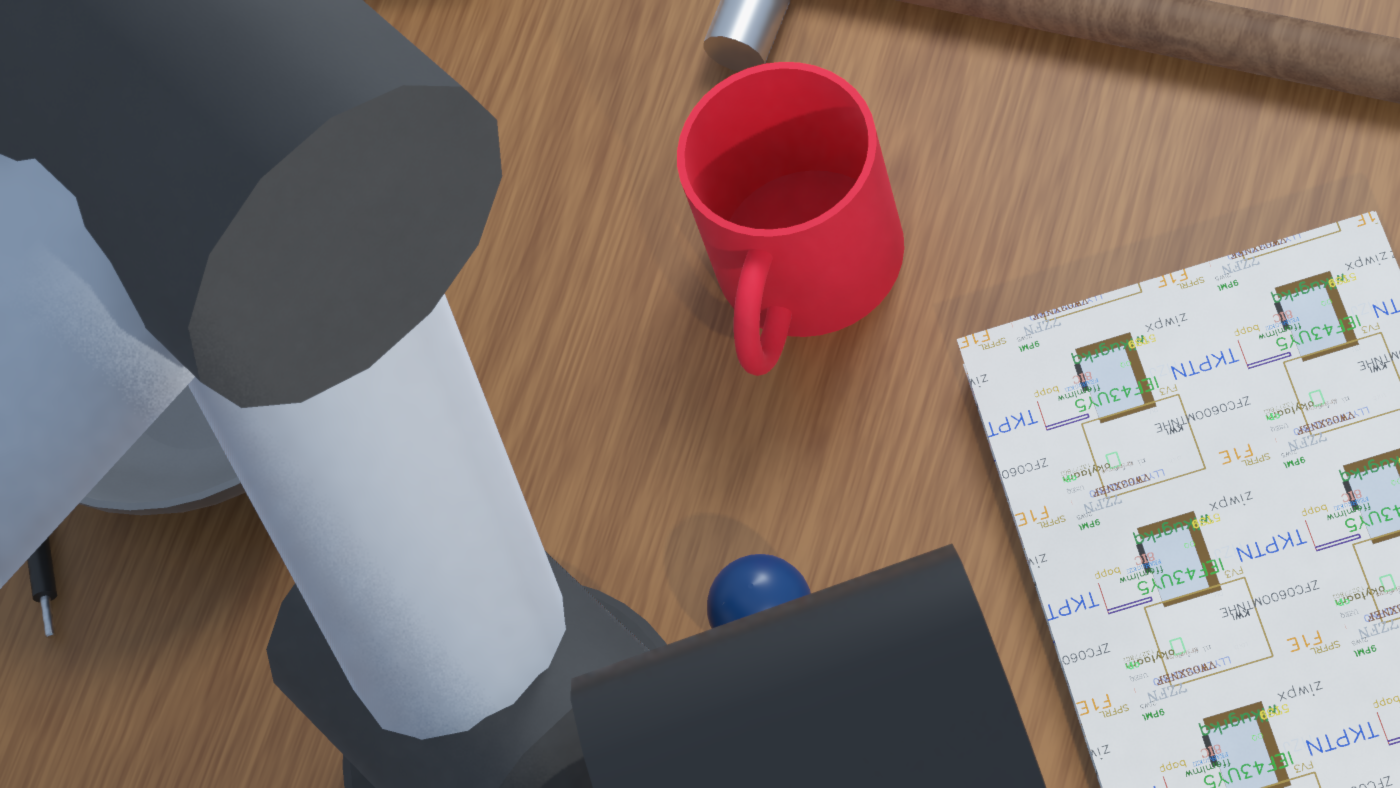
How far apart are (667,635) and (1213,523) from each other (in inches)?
8.31

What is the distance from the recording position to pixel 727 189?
1324 millimetres

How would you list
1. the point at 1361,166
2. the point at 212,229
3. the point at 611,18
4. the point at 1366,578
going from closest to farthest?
the point at 212,229
the point at 1366,578
the point at 1361,166
the point at 611,18

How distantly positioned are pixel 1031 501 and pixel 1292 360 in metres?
0.112

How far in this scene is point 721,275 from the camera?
1299mm

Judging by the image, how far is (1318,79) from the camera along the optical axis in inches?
51.37

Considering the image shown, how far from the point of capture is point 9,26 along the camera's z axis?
841mm

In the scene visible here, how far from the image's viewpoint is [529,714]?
110.5 cm

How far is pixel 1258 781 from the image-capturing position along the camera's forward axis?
3.848 feet

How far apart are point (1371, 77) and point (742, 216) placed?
0.834 feet

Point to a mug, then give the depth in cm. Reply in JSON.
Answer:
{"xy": [785, 177], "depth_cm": 134.2}

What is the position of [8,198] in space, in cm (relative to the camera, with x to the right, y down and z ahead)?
(-17.6, -5.0, 84.2)

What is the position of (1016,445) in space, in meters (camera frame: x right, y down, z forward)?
(0.119, 0.019, 1.249)

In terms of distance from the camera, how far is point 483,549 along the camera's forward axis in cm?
103.0

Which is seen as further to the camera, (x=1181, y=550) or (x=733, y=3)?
(x=733, y=3)

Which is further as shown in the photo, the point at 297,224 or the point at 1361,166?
the point at 1361,166

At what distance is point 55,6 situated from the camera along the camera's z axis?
834 millimetres

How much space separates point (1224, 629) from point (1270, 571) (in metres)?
0.028
